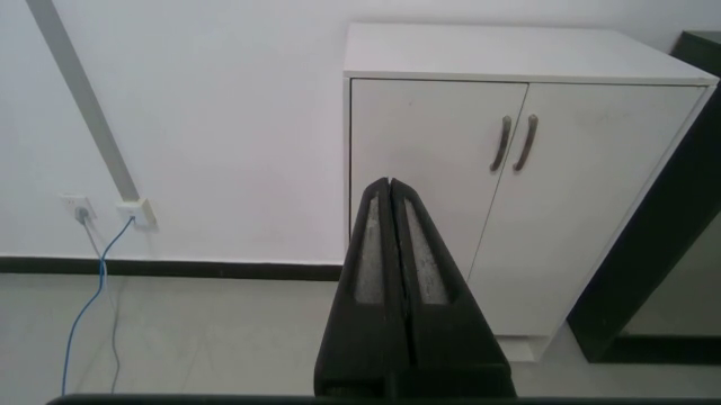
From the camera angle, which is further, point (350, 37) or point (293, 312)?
point (293, 312)

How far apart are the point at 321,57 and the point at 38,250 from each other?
1.05 metres

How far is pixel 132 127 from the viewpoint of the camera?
0.83 m

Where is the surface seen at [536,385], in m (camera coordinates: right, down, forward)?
(0.458, 0.461, 0.946)

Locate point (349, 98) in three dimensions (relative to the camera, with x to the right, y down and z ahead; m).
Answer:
(-0.012, -0.145, 0.494)

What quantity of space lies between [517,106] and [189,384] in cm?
96.4

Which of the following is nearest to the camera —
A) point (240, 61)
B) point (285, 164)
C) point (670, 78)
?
point (670, 78)

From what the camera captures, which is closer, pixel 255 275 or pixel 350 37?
pixel 350 37

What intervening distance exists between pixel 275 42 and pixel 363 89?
1.090 ft

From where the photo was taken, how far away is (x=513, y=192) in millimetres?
610

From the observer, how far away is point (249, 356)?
979 millimetres

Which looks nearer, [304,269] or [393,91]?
[393,91]

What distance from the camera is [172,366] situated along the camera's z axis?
95.8cm

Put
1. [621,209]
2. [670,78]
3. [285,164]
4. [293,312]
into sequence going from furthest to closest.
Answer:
[293,312] → [285,164] → [621,209] → [670,78]

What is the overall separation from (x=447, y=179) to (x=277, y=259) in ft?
2.23

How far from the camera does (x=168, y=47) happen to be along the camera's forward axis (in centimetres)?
72.5

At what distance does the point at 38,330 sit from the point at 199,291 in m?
0.43

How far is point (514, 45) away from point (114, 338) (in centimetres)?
119.0

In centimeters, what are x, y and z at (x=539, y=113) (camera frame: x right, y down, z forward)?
(25.2, -13.2, 51.7)

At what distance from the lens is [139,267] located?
112.8 cm

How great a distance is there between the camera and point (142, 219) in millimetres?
987

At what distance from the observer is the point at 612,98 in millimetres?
503

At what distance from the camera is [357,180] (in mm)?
579
